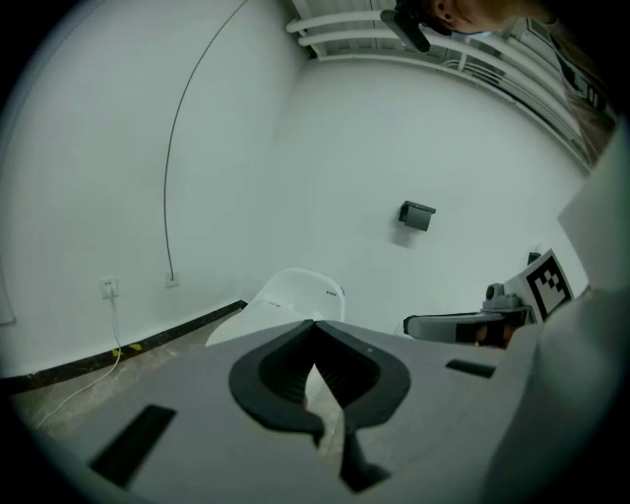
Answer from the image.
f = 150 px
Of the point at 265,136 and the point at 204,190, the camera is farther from the point at 265,136.
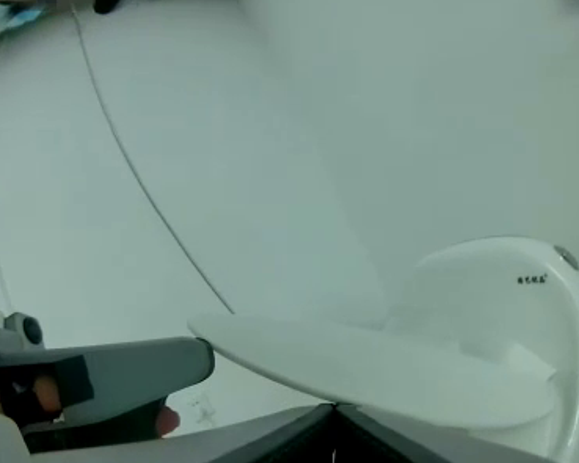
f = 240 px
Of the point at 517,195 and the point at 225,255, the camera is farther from the point at 225,255.
